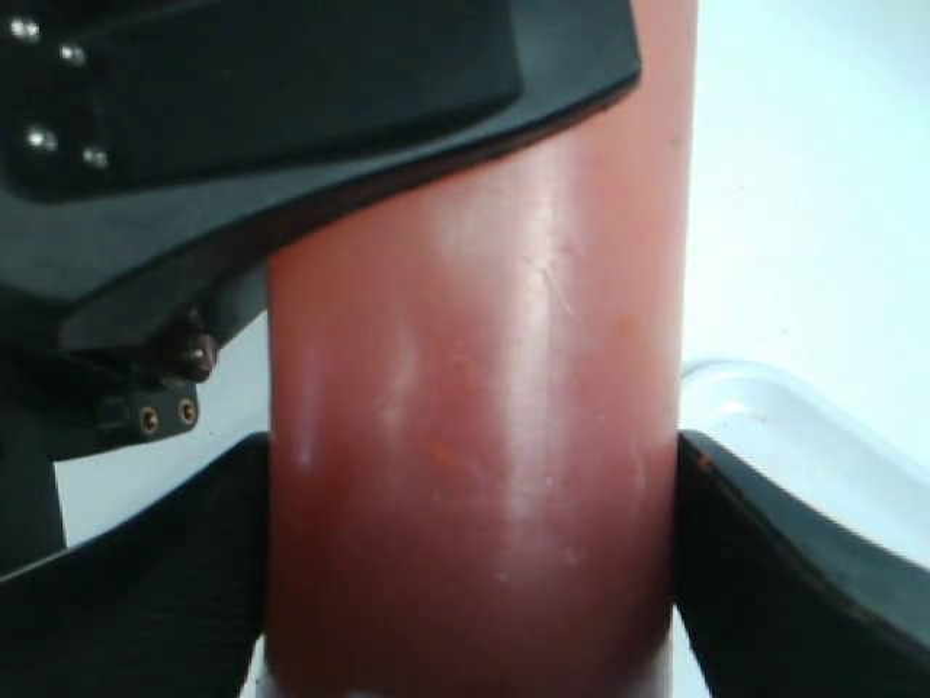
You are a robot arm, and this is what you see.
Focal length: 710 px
Cam view up-or-down from the gripper axis for the bottle at (480, 435) = up
